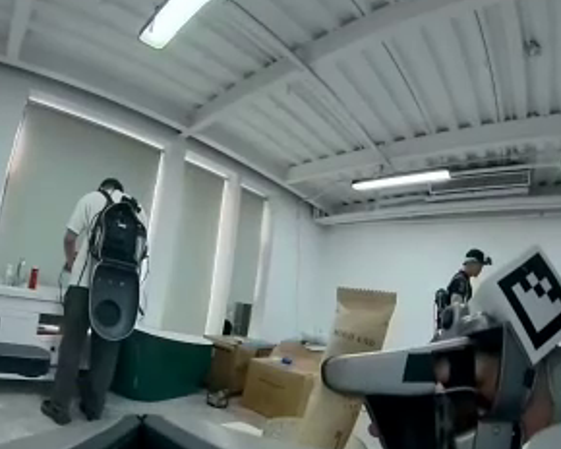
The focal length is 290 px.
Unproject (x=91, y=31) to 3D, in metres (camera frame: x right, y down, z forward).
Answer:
(-1.373, -1.732, 1.956)

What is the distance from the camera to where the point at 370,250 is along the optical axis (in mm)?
5542

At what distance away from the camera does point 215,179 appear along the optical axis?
13.214 feet

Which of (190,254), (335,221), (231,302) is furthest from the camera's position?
(335,221)

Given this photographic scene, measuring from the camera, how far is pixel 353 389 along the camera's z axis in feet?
0.661

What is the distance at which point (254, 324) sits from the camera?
174.06 inches

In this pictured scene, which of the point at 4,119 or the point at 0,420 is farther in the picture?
the point at 4,119

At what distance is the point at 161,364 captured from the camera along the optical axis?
2.240 metres

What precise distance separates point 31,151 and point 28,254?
1.005m

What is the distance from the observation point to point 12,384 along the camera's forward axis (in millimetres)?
1348

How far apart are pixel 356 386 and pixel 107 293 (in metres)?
1.649

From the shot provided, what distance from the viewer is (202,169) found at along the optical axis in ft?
12.596

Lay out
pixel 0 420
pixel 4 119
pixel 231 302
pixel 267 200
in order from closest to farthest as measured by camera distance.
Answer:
1. pixel 0 420
2. pixel 4 119
3. pixel 231 302
4. pixel 267 200

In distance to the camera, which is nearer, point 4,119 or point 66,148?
point 4,119

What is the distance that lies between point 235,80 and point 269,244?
2532mm

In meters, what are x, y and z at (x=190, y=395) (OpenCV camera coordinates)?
(-0.775, 1.707, 2.521)

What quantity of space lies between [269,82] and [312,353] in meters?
2.554

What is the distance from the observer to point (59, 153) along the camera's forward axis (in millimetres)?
2257

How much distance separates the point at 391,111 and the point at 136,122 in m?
2.725

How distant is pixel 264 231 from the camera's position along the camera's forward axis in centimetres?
477.9

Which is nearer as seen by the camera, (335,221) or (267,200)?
(267,200)

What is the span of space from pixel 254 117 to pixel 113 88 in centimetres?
160.8

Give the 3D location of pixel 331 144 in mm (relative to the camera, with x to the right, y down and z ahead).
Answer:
(678, -1017, 4031)
